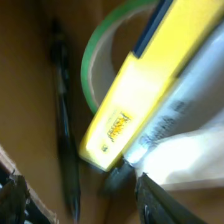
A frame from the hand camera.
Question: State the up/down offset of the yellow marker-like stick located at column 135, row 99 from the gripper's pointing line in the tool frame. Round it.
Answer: Roughly 3cm up.

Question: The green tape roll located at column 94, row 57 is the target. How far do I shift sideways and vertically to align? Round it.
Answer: 1cm right and 5cm up, then it's aligned.

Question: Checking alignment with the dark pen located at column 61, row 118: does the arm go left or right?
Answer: Easy: left.

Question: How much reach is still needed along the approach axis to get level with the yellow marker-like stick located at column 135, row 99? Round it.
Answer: Approx. 2cm.

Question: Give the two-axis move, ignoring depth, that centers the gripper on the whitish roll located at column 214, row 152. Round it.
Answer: Adjust 7cm right and 1cm up.

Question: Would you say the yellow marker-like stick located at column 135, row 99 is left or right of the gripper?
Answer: Pretty sure it's right.

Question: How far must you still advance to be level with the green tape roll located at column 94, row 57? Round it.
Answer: 4cm.

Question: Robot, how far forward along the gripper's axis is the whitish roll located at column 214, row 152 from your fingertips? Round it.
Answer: Close to 1cm.

